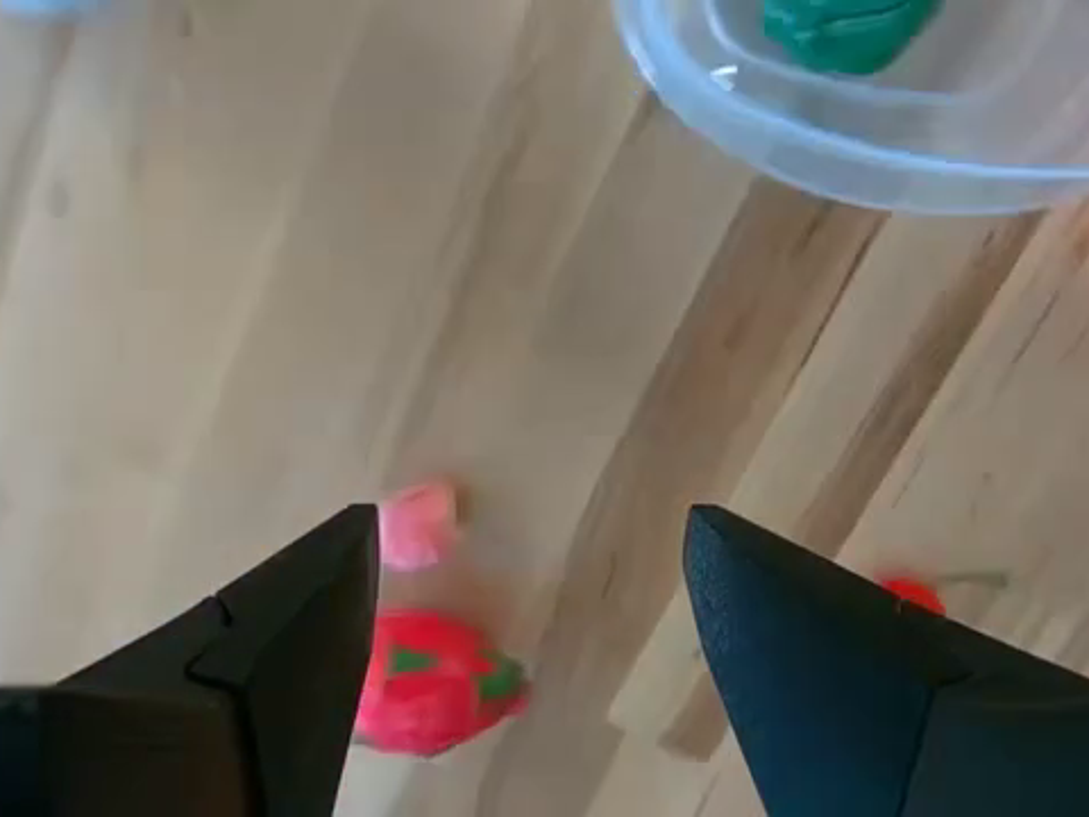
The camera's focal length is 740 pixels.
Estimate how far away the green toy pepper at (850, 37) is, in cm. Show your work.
True size ≈ 3.9 cm
Edges: (770, 37), (913, 37)
Apparent size = 913 - 770 = 143 px
Distance = focal length * true size / apparent size = 740 * 3.9 / 143 = 20.2 cm
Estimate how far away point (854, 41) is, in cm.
20.3
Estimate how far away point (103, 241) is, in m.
0.240
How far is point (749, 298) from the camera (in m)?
0.231
